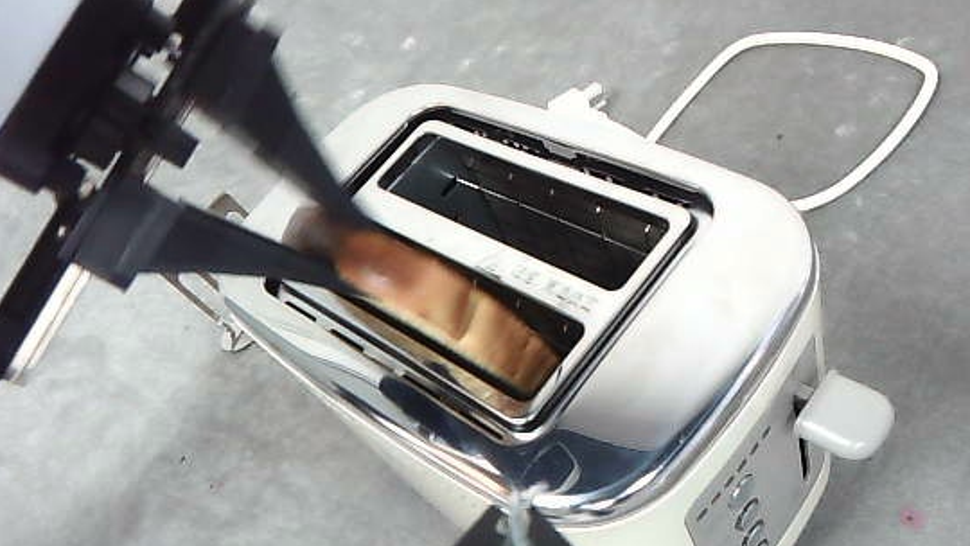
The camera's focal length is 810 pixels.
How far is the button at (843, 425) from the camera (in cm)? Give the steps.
Real size ≈ 2.7 cm
Edges: (829, 451), (865, 385)
Apparent size = √((865 - 829)² + (451 - 385)²) = 75 px
Distance from the camera = focal length · real size / apparent size = 810 · 2.7 / 75 = 29.2 cm
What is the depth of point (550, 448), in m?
0.263
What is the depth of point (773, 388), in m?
0.274
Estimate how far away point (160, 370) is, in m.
0.628
